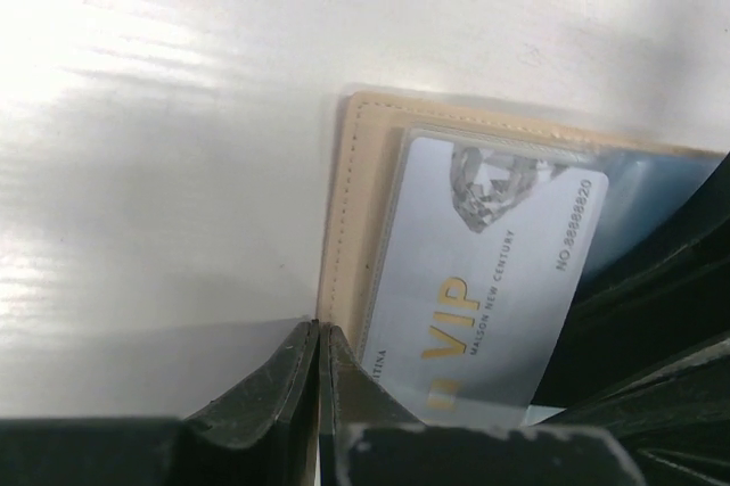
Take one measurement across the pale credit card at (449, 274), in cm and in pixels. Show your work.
Physical span: about 5.7 cm
Edge pixels: (381, 258), (569, 304)
Span in the image = sqrt((569 - 381)^2 + (304 - 258)^2) = 194 px
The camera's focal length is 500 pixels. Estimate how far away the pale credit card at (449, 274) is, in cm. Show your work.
Distance from the camera = focal length * physical span / span in the image = 500 * 5.7 / 194 = 14.7 cm
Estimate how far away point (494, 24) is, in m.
0.152
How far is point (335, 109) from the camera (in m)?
0.139
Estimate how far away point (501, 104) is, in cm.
16.1
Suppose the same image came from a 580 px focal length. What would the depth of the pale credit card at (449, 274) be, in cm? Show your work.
Distance from the camera = focal length * physical span / span in the image = 580 * 5.7 / 194 = 17.0 cm
